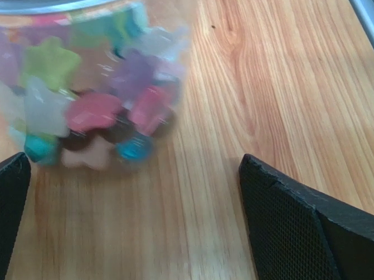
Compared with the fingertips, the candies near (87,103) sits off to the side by 1.4 centimeters left.
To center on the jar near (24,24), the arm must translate left.
